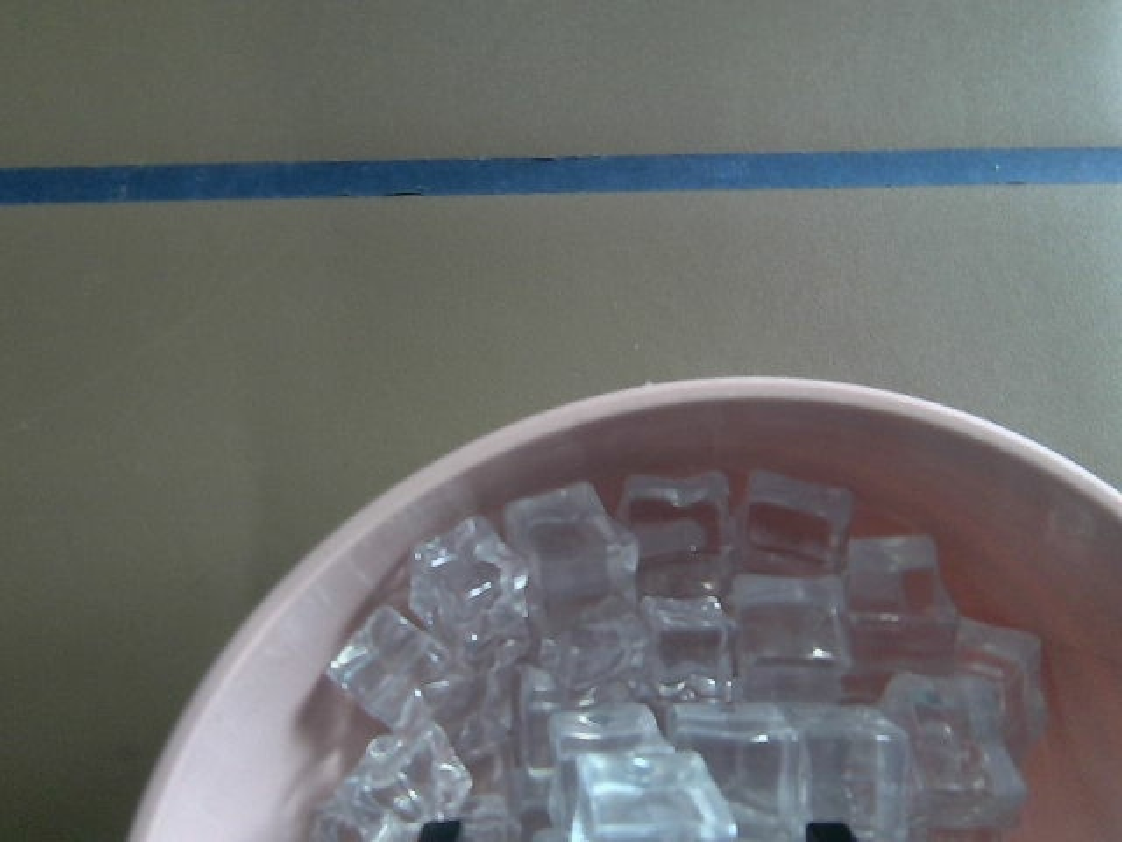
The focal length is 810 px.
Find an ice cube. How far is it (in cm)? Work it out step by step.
Location: (633, 797)
Edge pixels: (577, 796), (723, 796)
Size in pixels = 723 - 577 = 146 px
Physical size ~ 2.7 cm
Distance from the camera = focal length * physical size / size in pixels = 810 * 2.7 / 146 = 15.0 cm
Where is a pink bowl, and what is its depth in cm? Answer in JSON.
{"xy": [1026, 527], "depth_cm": 14.8}
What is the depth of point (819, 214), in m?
0.226
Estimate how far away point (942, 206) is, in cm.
22.7
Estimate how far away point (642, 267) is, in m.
0.225
